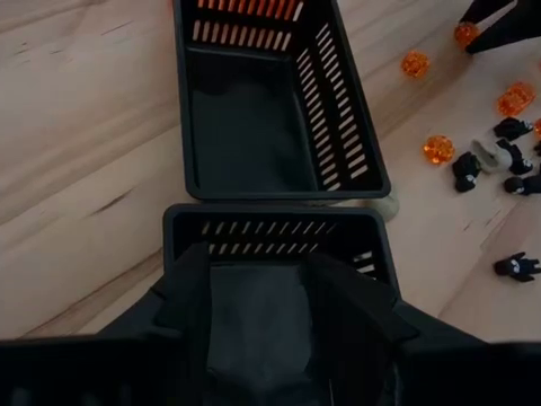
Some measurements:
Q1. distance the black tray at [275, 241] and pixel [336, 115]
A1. 0.098 meters

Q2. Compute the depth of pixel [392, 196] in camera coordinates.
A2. 0.254 meters

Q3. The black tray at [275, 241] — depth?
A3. 0.204 meters

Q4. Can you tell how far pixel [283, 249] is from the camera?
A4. 0.214 meters

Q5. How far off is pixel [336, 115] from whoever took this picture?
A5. 0.245 meters

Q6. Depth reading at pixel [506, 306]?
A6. 0.275 meters

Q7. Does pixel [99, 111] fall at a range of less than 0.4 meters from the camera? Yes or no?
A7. yes

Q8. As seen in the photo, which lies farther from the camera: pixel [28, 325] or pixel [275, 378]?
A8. pixel [275, 378]

